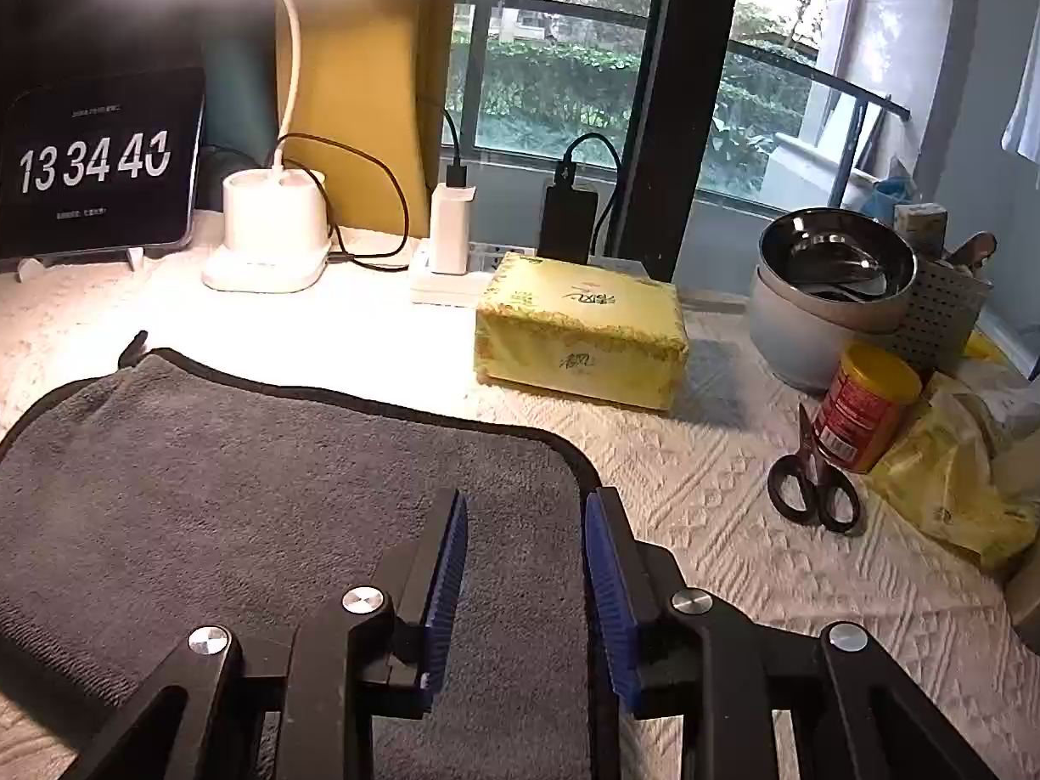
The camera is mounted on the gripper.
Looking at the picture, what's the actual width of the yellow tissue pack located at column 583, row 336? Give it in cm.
Looks like 11.9 cm.
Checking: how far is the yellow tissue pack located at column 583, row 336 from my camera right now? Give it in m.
About 0.283 m.
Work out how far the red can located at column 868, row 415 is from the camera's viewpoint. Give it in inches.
Looks like 10.0 in.
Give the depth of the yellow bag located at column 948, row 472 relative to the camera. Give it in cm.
The yellow bag located at column 948, row 472 sits about 21.8 cm away.
